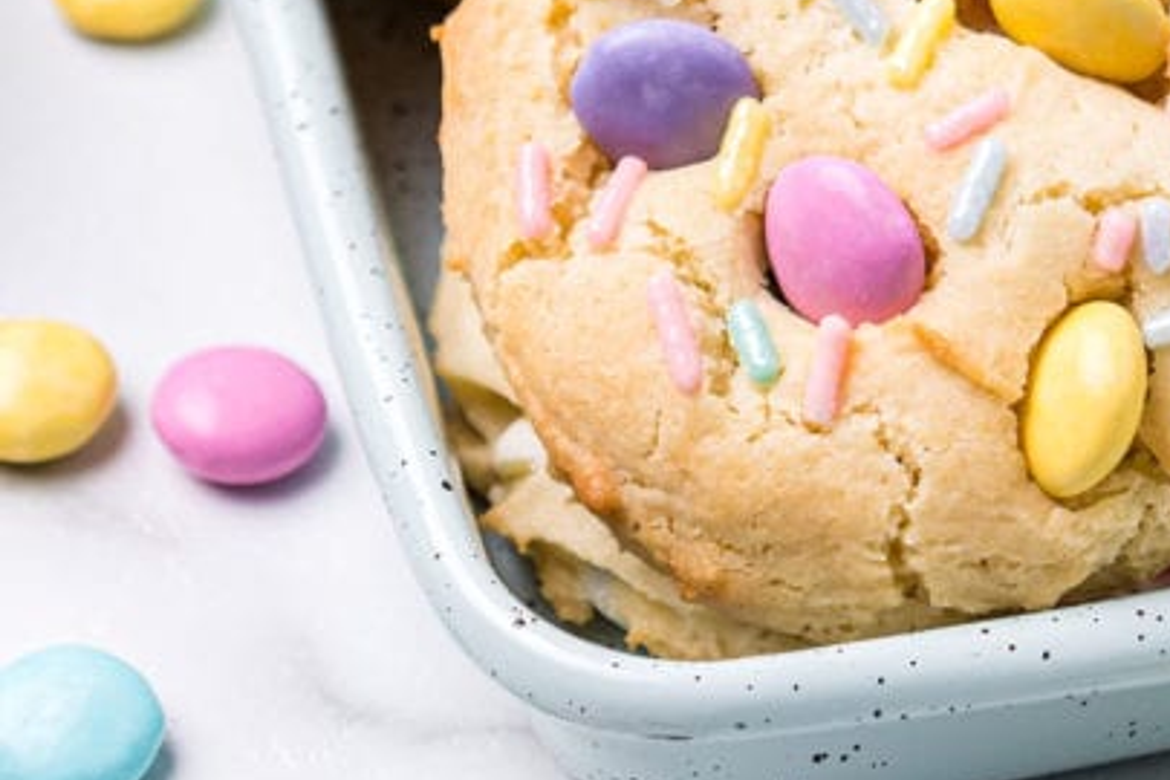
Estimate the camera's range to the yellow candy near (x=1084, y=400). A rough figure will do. 15 inches
